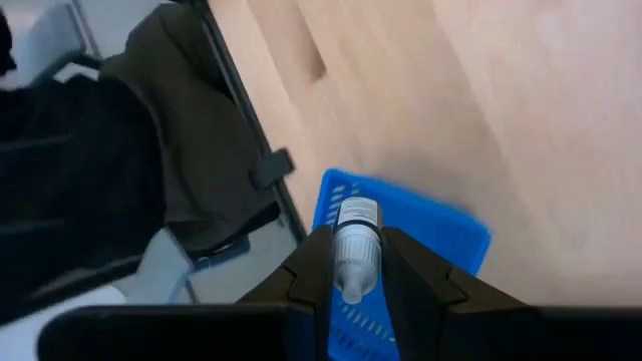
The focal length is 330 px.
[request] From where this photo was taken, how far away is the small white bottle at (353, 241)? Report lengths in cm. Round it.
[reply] About 10cm from the camera.
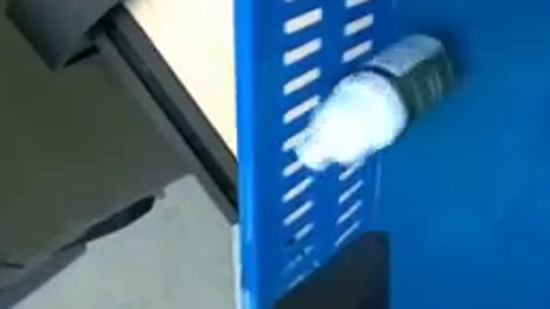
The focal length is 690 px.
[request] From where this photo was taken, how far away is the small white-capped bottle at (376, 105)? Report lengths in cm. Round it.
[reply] About 16cm from the camera.
